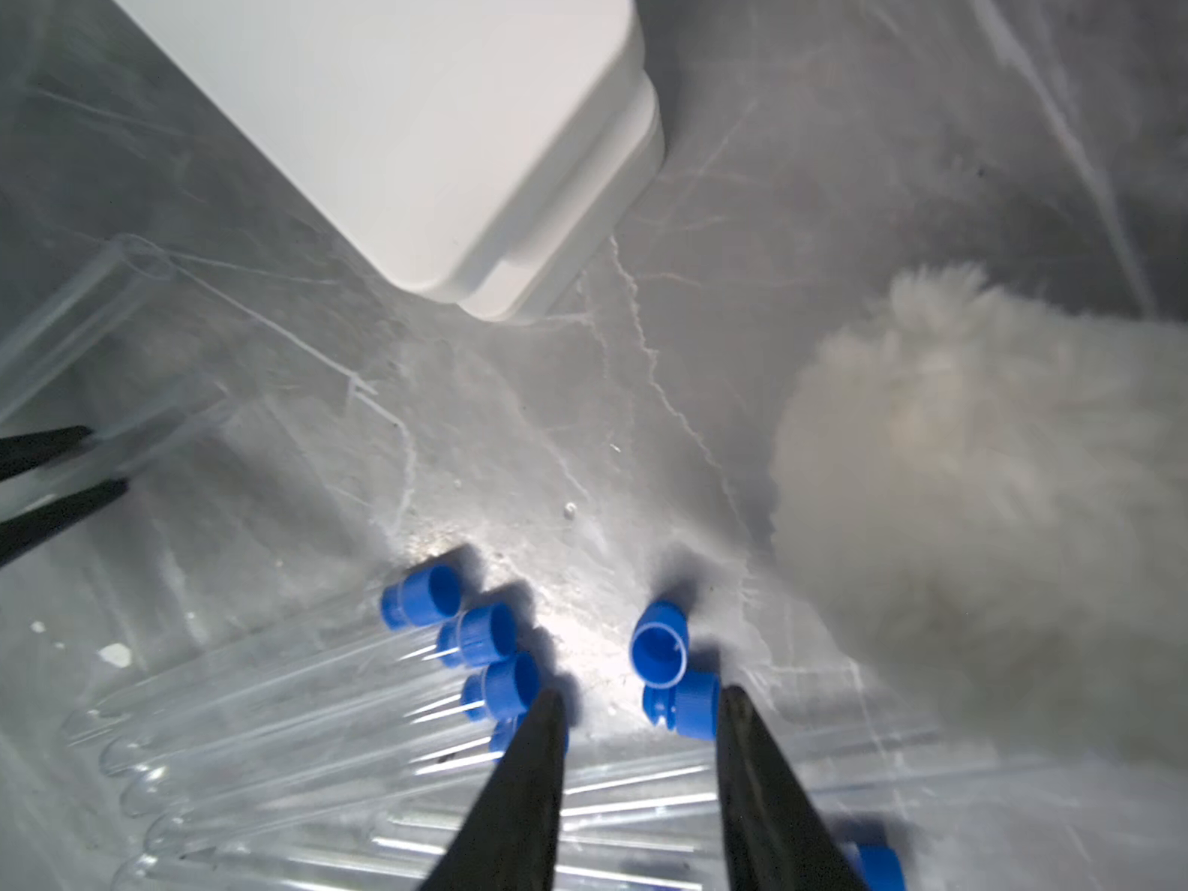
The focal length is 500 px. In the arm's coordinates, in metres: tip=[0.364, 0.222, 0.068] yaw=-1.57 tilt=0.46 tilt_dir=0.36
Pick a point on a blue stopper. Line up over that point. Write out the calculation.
Blue stopper: pixel (659, 636)
Going straight down, the gripper lands at: (653, 629)
Offset right in the picture ≈ 0.002 m
Offset up in the picture ≈ -0.002 m
Picture right, in the arm's axes = (cos(yaw), sin(yaw)) = (cos(-1.57), sin(-1.57)) = (0.001, -1.000)
Picture up, in the arm's axes = (-sin(yaw), cos(yaw)) = (1.000, 0.001)
Move = offset right × picture right + offset up × picture up = 0.002 × (0.001, -1.000) + (-0.002) × (1.000, 0.001) = (-0.002, -0.002) m
New position = tip + move = (0.364, 0.222) + (-0.002, -0.002) = (0.362, 0.220) m
Distance to move = √((-0.002)² + (-0.002)²) = 0.003 m
Lined up before moving (within 0.02 m)? 0.003 < 0.02, so yes
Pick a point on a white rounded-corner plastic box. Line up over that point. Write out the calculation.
White rounded-corner plastic box: pixel (454, 117)
Going straight down, the gripper lands at: (653, 629)
Offset right in the picture ≈ -0.031 m
Offset up in the picture ≈ 0.103 m
Picture right, in the arm's axes = (cos(yaw), sin(yaw)) = (cos(-1.57), sin(-1.57)) = (0.001, -1.000)
Picture up, in the arm's axes = (-sin(yaw), cos(yaw)) = (1.000, 0.001)
Move = offset right × picture right + offset up × picture up = -0.031 × (0.001, -1.000) + 0.103 × (1.000, 0.001) = (0.103, 0.031) m
New position = tip + move = (0.364, 0.222) + (0.103, 0.031) = (0.467, 0.253) m
Distance to move = √(0.103² + 0.031²) = 0.108 m
Lined up before moving (within 0.02 m)? 0.108 ≥ 0.02, so no
